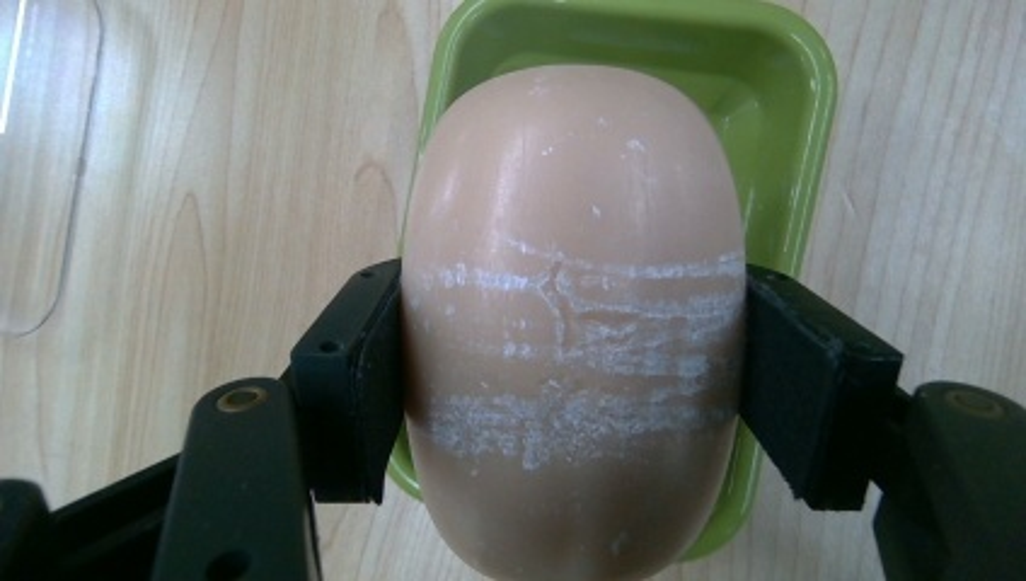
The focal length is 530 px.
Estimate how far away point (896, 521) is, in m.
0.07
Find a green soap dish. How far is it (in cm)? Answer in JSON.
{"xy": [775, 98], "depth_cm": 12.0}
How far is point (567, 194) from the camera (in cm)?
6.9
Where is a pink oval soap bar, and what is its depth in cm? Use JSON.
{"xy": [569, 328], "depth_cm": 7.1}
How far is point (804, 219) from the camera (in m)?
0.11
